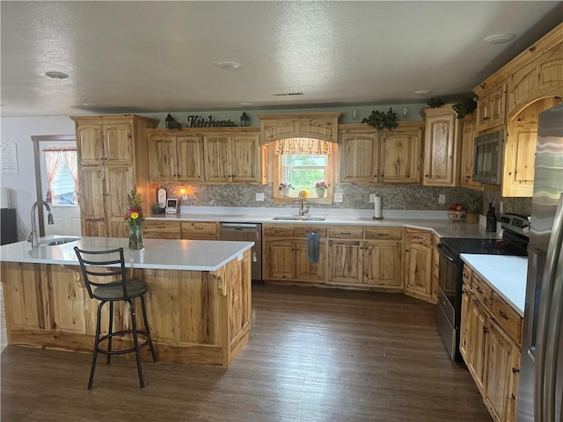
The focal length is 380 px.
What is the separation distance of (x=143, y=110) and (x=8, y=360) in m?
3.84

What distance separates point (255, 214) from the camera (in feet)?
19.4

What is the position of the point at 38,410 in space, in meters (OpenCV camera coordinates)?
(-1.63, 1.34, 2.57)

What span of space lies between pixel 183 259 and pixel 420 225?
304 cm

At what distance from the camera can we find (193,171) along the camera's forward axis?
5723 mm

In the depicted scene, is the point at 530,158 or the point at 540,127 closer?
the point at 540,127

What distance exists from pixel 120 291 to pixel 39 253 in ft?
3.07

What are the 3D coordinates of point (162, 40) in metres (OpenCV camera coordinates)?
(-0.82, -1.18, 2.62)

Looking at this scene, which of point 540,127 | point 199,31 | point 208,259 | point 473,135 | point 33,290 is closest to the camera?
point 540,127

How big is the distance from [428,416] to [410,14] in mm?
2481

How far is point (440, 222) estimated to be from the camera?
4.91m

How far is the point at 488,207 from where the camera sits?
4.56m

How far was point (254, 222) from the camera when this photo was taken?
5.27 meters

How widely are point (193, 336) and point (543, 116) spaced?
279cm

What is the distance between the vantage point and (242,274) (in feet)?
11.4

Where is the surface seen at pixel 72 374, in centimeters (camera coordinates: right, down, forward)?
(-166, 130, 303)

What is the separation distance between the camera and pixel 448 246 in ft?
11.1

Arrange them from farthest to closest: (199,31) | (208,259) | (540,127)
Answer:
(208,259) > (199,31) > (540,127)

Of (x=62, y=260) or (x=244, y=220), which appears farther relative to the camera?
(x=244, y=220)

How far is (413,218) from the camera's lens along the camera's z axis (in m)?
5.38

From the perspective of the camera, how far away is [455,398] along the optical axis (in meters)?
2.65

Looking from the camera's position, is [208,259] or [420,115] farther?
[420,115]

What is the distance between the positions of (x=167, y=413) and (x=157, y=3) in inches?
98.1
